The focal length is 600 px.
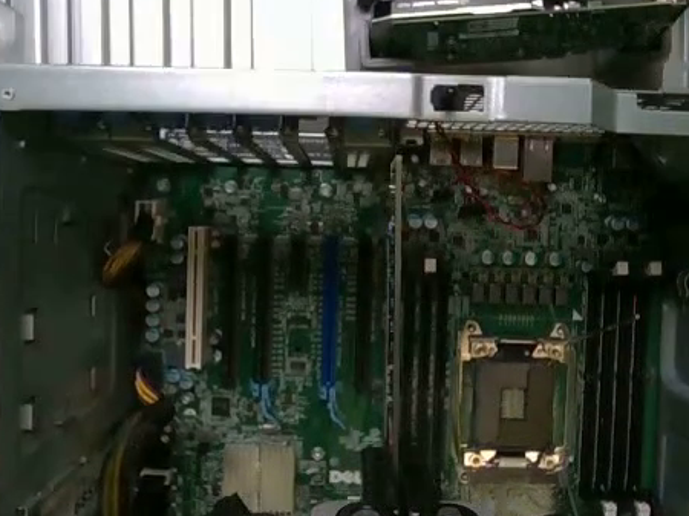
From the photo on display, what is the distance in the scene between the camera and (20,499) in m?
0.26

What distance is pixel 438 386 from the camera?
1.243 ft

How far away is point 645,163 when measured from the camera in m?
0.37

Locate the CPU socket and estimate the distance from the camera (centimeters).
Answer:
[512,404], 37.9 centimeters

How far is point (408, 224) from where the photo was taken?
37.5 centimetres

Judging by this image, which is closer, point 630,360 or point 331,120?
point 331,120

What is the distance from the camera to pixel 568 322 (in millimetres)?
378

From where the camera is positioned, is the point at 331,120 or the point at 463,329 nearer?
the point at 331,120

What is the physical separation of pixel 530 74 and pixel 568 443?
0.23m

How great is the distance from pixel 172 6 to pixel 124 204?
13.5 cm

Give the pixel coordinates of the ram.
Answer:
(398,311)

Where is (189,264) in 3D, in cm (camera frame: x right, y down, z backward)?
(-9.3, 0.4, -36.3)

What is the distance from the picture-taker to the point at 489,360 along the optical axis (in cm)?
37.7

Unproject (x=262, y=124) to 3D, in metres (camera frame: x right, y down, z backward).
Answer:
(-0.035, -0.057, -0.257)

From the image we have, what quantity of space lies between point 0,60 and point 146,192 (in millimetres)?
130

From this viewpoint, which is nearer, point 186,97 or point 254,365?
point 186,97

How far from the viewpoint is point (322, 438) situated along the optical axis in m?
0.38

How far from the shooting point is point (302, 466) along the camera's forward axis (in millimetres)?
384

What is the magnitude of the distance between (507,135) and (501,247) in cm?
7.1
